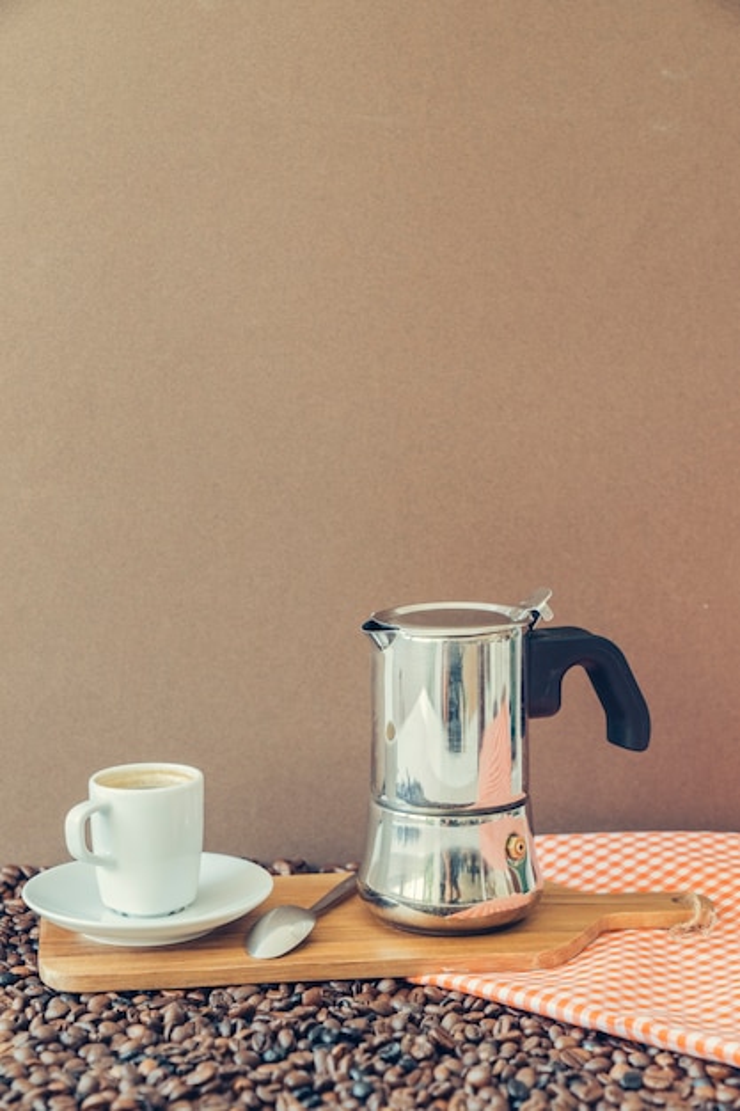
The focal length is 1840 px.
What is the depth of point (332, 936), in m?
0.94
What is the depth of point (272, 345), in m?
1.07
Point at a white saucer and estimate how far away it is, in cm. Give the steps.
Location: (165, 930)
Edge pixels: (31, 907), (267, 897)
Span in the image = sqrt((267 - 31)^2 + (907 - 897)^2) = 236 px
Physical span: about 12.2 cm
Depth = focal length * physical span / span in the image = 1840 * 12.2 / 236 = 95.1 cm
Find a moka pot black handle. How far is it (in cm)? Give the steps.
Location: (600, 675)
Edge pixels: (527, 638), (648, 726)
Span in the image = sqrt((648 - 527)^2 + (726 - 638)^2) = 150 px
Physical span: about 7.9 cm
Depth = focal length * physical span / span in the image = 1840 * 7.9 / 150 = 96.9 cm
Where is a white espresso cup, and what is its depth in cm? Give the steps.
Location: (141, 836)
Edge pixels: (137, 764), (146, 914)
Span in the image = sqrt((146 - 137)^2 + (914 - 764)^2) = 150 px
Physical span: about 7.6 cm
Depth = focal length * physical span / span in the image = 1840 * 7.6 / 150 = 93.2 cm
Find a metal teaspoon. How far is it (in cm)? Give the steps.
Location: (291, 923)
Edge pixels: (247, 952), (355, 881)
Span in the image = sqrt((355 - 247)^2 + (952 - 881)^2) = 129 px
Physical span: about 6.5 cm
Depth = focal length * physical span / span in the image = 1840 * 6.5 / 129 = 92.7 cm
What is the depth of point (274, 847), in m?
1.09
